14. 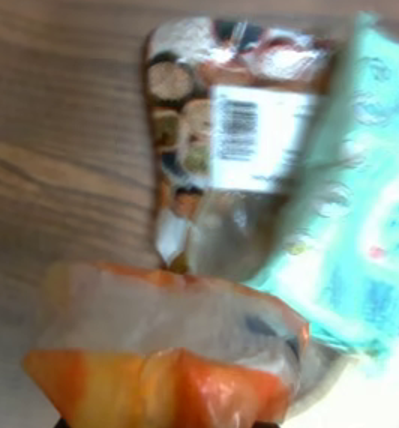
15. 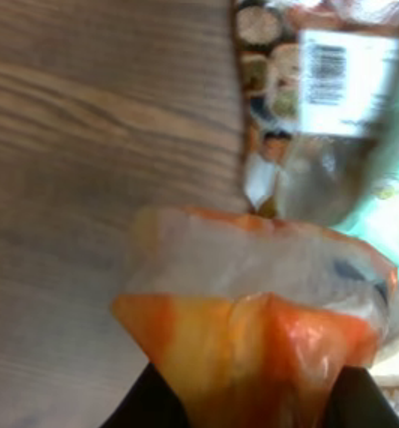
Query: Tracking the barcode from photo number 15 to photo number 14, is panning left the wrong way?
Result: No
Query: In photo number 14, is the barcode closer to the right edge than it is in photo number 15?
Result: No
